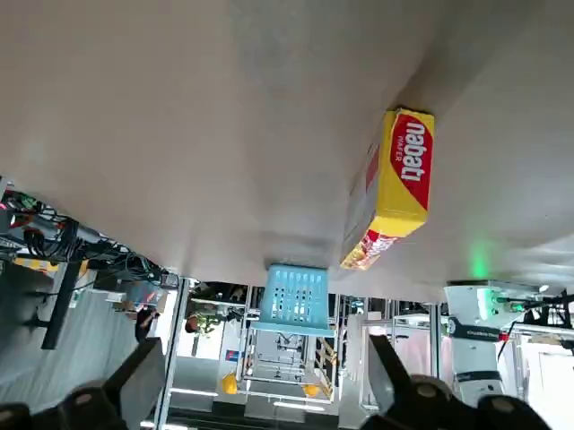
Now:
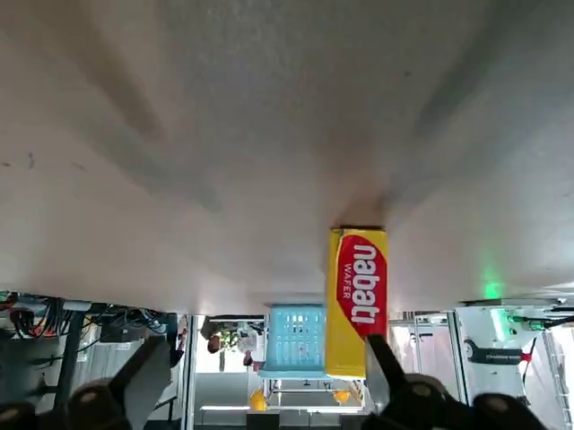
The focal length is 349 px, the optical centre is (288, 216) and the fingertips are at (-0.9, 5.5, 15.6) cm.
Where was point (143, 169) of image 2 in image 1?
out of view
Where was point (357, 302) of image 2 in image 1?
[406, 164]
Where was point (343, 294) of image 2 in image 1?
[395, 157]
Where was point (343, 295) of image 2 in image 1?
[396, 158]
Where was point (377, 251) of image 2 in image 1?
[425, 129]
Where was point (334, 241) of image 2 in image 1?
[390, 120]
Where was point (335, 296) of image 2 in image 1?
[389, 159]
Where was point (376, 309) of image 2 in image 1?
[422, 171]
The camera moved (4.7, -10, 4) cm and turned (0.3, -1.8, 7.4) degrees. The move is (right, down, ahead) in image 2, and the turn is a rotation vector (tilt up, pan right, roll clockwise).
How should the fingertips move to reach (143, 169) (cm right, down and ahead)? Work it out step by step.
Match in image 1: out of view, so can't triangulate
Estimated depth ~ 14.4 cm
Right of the camera = (x - centre x) * depth / focal length = (143 - 288) * 14.4 / 349 = -6.0 cm
Down from the camera = (y - centre y) * depth / focal length = (169 - 216) * 14.4 / 349 = -1.9 cm
From the fingertips = (right, down, depth) - fingertips = (-6.0, -1.9, 14.4) - (-0.9, 5.5, 15.6) = (-5.1, -7.4, -1.2) cm
Between the fingers? no
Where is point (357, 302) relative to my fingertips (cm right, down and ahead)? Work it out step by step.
Match in image 1: (406, 164)
Lens distortion: small
With the camera's turn undone = (406, 164) rotated by (-0.3, 1.8, -7.4) degrees = (411, 150)
Shift in y = 150 - 302 = -152 px
Pixels from centre = 150 - 216 = -66 px
Depth = (focal length * move down - pixels from centre * move ahead) / shift = (349 * (-10) - (-66) * 4) / (-152) = (-3490 - (-264)) / (-152) = -3226 / (-152) = 21.2 cm
Right of the camera = (x - centre x) * depth / focal length = (357 - 288) * 21.2 / 349 = 4.2 cm
Down from the camera = (y - centre y) * depth / focal length = (302 - 216) * 21.2 / 349 = 5.2 cm
From the fingertips = (right, down, depth) - fingertips = (4.2, 5.2, 21.2) - (-0.9, 5.5, 15.6) = (5.1, -0.3, 5.6) cm
Between the fingers? no
